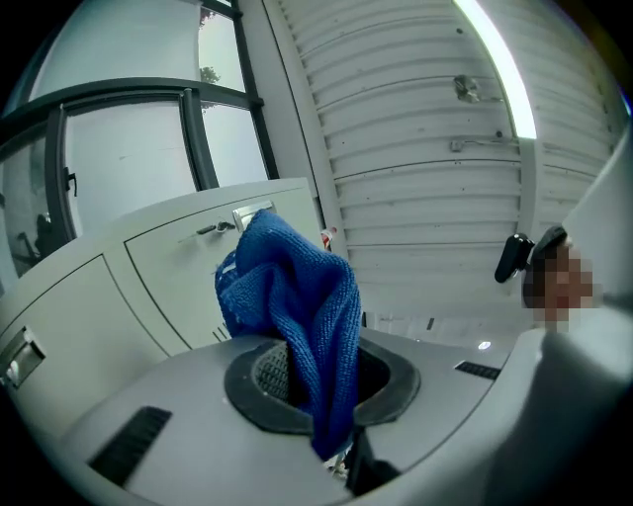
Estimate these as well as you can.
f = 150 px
The spot at (411,326) vs the cloth @ (296,295): how much deeper into the scene is the first? In meters, please. Reply in plain English. Answer: 3.73 metres more distance.
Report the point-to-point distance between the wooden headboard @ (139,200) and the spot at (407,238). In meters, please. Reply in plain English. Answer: I can't find the wooden headboard in this picture.
